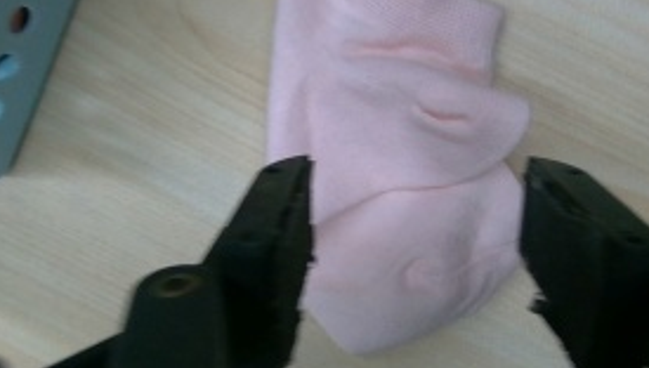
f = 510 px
[request] checking depth order, the surface at 130,5 or the surface at 442,69 nearer the camera?
[reply] the surface at 442,69
[request] Which is at less depth: the surface at 197,220 or the surface at 459,142?
[reply] the surface at 459,142
[request] Looking at this photo, what's the depth of the soft pink sock at 392,175?
[reply] 15.7 centimetres
[request] Work out which of the surface at 128,241 and the surface at 586,95 is closer to the camera.
[reply] the surface at 586,95
